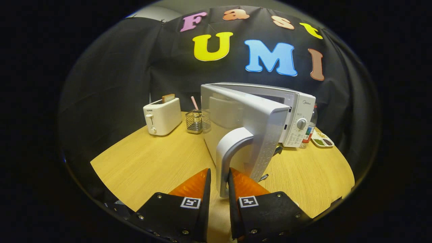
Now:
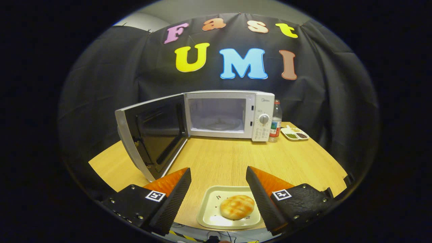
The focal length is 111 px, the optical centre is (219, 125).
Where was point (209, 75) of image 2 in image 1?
[232, 66]
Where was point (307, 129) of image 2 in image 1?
[329, 135]
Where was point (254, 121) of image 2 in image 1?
[291, 125]
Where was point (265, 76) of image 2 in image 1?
[294, 73]
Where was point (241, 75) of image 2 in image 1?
[269, 70]
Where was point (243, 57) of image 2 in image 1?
[271, 50]
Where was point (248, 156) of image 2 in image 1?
[280, 162]
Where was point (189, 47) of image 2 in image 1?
[209, 35]
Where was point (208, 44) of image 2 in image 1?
[231, 33]
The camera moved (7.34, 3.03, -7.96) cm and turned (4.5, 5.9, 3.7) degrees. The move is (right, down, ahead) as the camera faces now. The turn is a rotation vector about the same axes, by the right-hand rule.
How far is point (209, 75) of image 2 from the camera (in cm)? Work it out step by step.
Match in image 1: (232, 66)
Lens distortion: too large to triangulate
Estimated depth ≈ 75.9 cm
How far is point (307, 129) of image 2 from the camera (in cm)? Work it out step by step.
Match in image 1: (329, 135)
Lens distortion: too large to triangulate
Estimated depth ≈ 67.7 cm
